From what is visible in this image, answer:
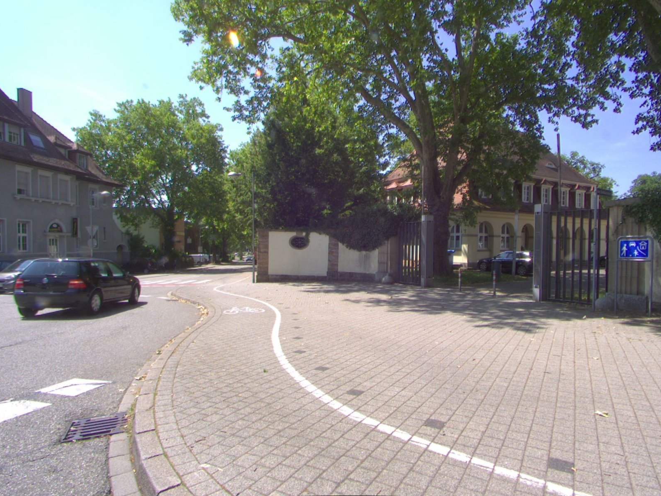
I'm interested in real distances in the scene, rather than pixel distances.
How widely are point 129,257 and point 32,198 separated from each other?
46.2 feet

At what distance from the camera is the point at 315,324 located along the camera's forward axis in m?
8.47

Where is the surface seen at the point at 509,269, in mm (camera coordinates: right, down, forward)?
(11078, 1293, 24571)

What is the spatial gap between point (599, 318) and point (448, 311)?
136 inches

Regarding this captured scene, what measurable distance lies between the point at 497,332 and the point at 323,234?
15.0 metres

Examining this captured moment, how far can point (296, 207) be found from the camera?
79.5 feet

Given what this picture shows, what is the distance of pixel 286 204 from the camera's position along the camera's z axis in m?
23.6

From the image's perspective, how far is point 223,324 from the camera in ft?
27.9

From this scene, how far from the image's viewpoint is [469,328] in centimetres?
801

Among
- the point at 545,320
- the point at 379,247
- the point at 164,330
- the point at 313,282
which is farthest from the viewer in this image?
the point at 313,282

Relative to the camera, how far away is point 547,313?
33.1 feet

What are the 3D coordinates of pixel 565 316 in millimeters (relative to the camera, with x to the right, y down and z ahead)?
(5754, 1606, 9628)

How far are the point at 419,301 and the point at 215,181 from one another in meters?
37.5

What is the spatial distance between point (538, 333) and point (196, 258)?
6769 cm

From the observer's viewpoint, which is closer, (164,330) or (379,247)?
(164,330)

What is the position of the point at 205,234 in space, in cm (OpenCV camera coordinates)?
(-2324, -227, 7686)

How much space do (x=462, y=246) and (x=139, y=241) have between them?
1357 inches

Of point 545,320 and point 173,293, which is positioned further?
point 173,293

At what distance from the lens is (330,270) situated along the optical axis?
21.7 metres

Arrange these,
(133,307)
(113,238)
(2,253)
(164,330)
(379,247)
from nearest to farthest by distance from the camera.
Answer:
1. (164,330)
2. (133,307)
3. (379,247)
4. (2,253)
5. (113,238)

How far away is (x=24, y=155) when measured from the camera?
98.9 ft

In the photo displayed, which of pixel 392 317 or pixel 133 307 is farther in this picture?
pixel 133 307

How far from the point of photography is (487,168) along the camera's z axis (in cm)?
1921
